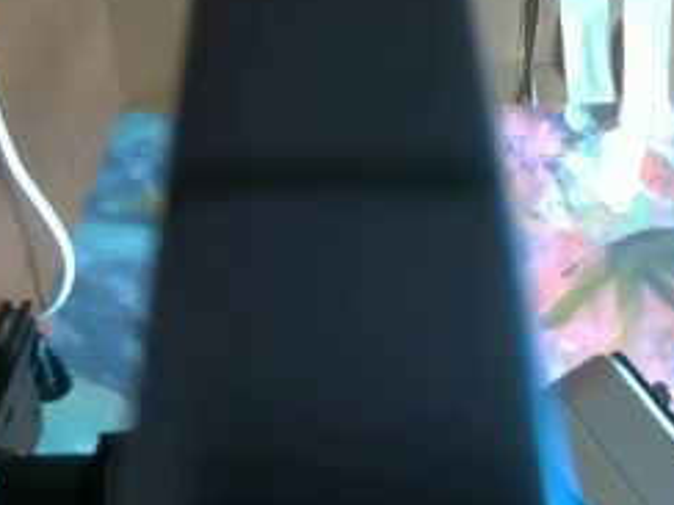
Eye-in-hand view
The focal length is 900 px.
proximity winner the point at (573, 51) vs the point at (647, 354)	The point at (573, 51)
the point at (73, 194) depth estimate	76 cm
the point at (34, 230) z distance from camera	66 cm
